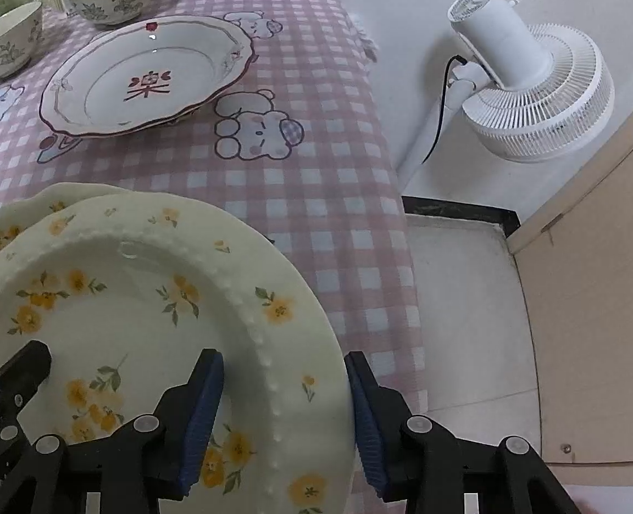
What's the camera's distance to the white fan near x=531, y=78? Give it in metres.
Its depth is about 0.375 m.
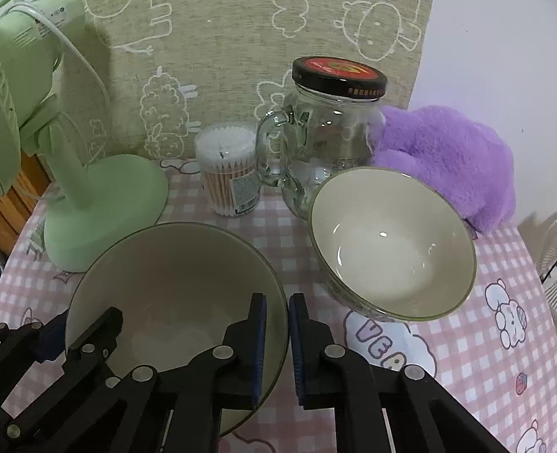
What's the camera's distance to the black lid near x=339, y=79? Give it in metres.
Its depth is about 0.145 m.
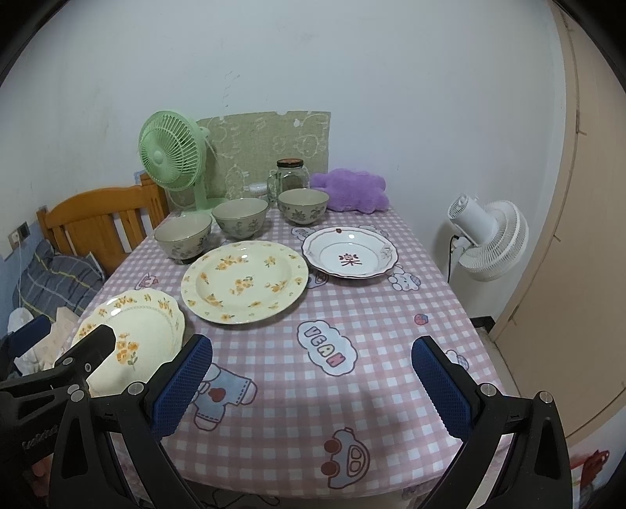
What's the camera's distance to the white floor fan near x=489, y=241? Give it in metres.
Its depth is about 0.589 m.
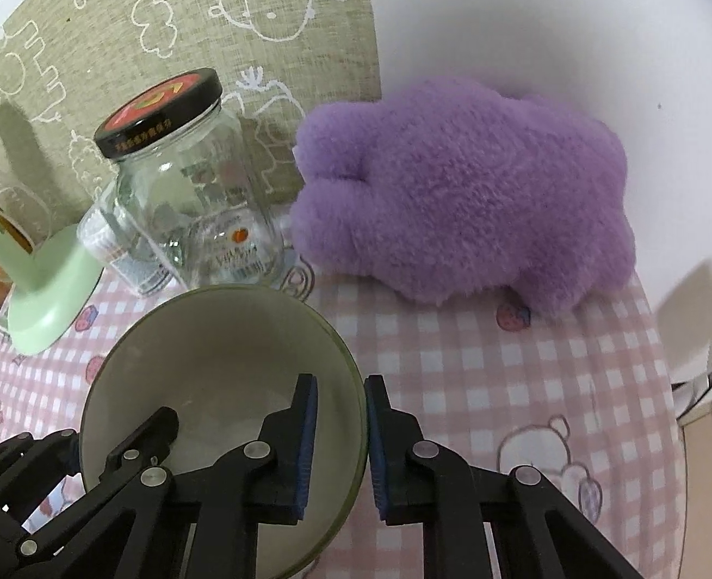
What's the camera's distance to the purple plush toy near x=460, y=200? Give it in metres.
Its depth is about 0.156 m.
